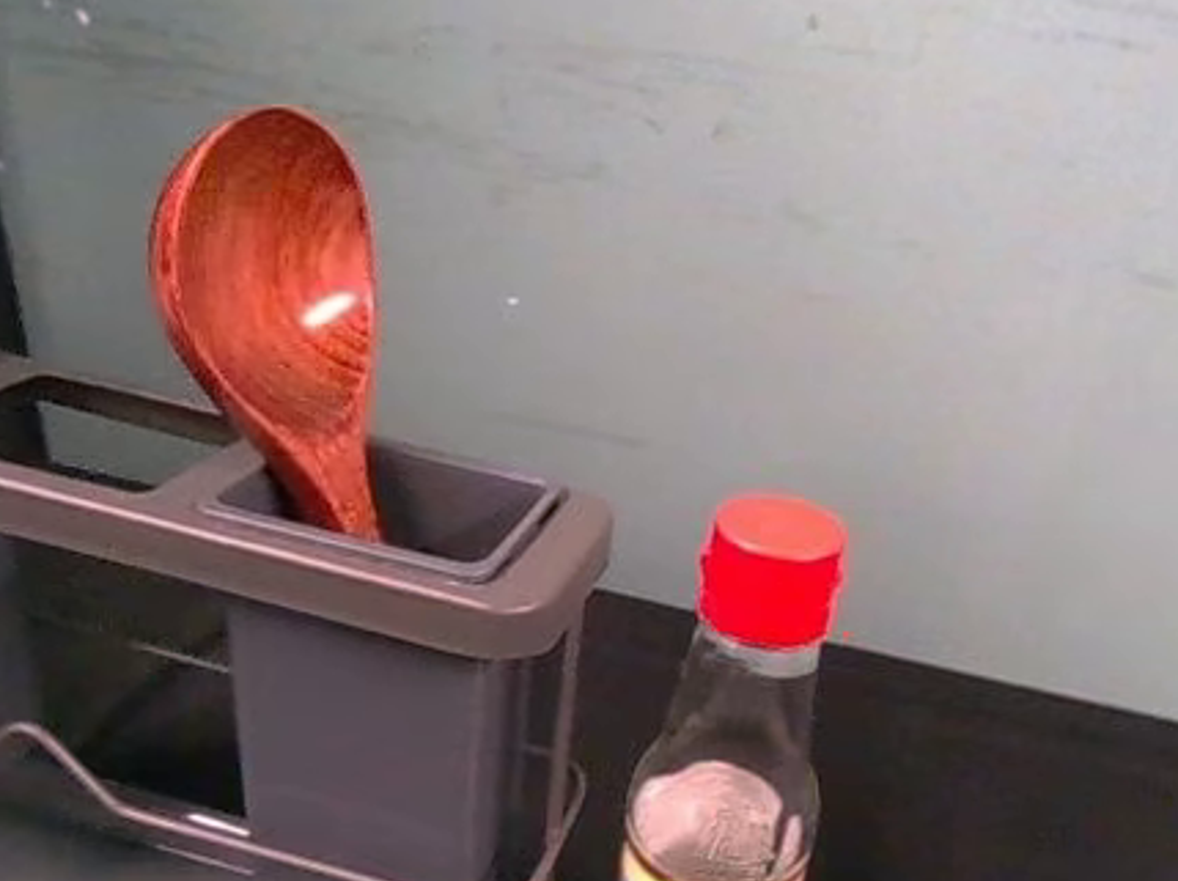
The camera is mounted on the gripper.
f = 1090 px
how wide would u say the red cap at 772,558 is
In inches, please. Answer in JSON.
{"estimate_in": 1.1}
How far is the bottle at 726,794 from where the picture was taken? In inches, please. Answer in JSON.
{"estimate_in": 9.7}
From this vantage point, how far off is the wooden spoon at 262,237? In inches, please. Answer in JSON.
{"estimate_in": 9.0}
